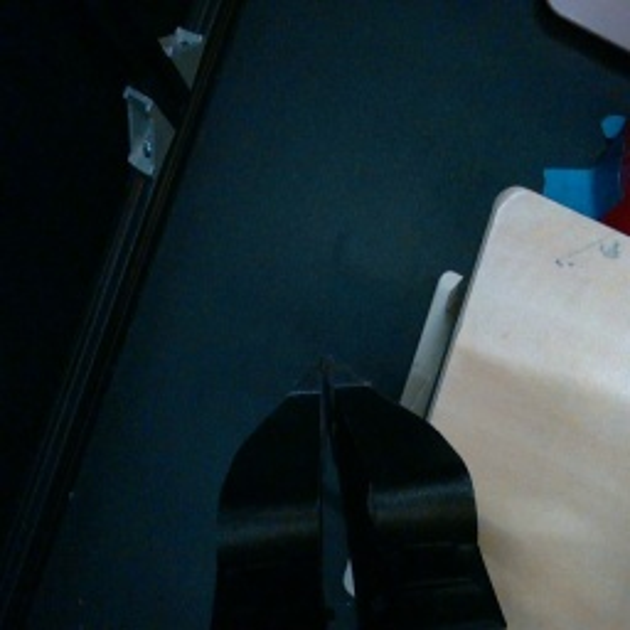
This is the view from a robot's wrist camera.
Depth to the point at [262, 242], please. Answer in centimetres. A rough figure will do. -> About 27 centimetres.
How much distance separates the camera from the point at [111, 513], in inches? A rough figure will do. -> About 11 inches.
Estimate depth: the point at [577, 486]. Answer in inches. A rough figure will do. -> About 5 inches.
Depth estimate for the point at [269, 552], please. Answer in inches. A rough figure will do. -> About 3 inches.
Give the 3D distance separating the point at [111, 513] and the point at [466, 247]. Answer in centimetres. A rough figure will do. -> About 29 centimetres.
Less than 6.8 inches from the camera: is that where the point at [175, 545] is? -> No.
